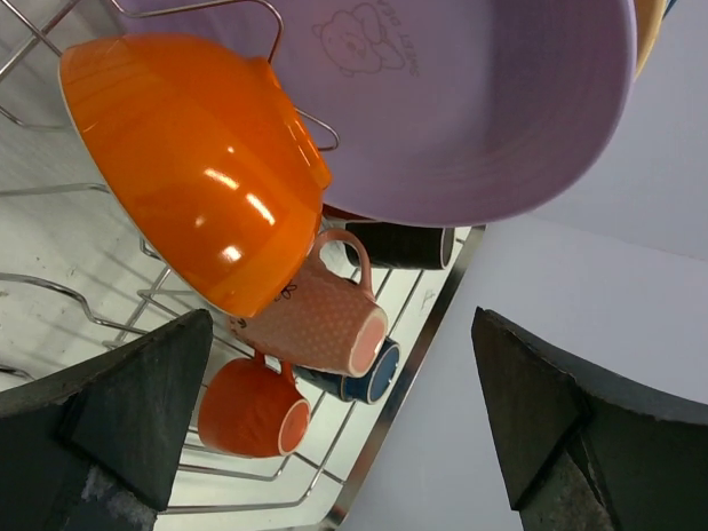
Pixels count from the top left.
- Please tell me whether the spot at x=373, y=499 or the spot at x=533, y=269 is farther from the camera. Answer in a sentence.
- Comparing the spot at x=373, y=499 with the spot at x=533, y=269, the object at greater depth is the spot at x=533, y=269.
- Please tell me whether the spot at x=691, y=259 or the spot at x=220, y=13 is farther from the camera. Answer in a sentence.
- Comparing the spot at x=691, y=259 with the spot at x=220, y=13, the object at greater depth is the spot at x=691, y=259.
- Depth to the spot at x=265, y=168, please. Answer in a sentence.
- The depth of the spot at x=265, y=168 is 5.8in.
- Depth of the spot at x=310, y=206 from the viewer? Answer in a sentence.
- The spot at x=310, y=206 appears at a camera distance of 6.6in.
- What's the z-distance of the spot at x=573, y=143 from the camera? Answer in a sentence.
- The spot at x=573, y=143 lies at roughly 6.4in from the camera.
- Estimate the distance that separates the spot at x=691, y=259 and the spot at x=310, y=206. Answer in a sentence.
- A straight line from the spot at x=691, y=259 to the spot at x=310, y=206 would be 32.9in long.
